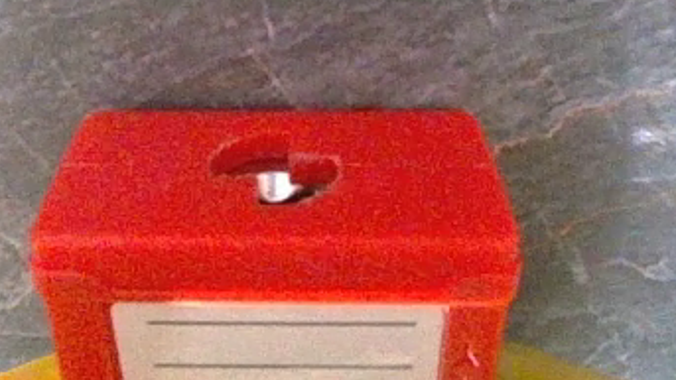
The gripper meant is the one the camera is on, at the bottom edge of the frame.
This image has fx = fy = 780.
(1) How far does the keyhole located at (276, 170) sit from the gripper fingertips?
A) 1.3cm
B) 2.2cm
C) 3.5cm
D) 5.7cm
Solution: C
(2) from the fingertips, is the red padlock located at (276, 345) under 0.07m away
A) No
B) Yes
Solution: B
